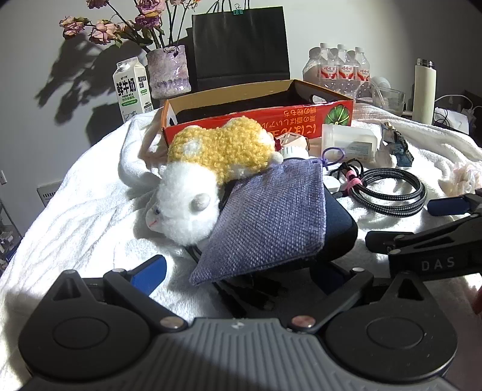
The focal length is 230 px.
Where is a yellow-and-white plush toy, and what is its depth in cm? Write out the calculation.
Pixel: (208, 177)
Edge pixels: (149, 228), (256, 120)
Span in the image = √((256 - 149)² + (228 - 120)²) = 152 px
Actual span ≈ 13.2 cm
Distance = focal length × actual span / span in the image = 230 × 13.2 / 152 = 20.0 cm
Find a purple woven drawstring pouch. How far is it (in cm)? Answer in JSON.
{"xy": [268, 217], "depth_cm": 13.4}
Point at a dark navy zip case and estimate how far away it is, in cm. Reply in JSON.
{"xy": [340, 223], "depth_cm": 12.5}
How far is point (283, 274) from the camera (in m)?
0.15
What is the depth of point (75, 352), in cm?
3.6
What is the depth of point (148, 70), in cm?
51.8
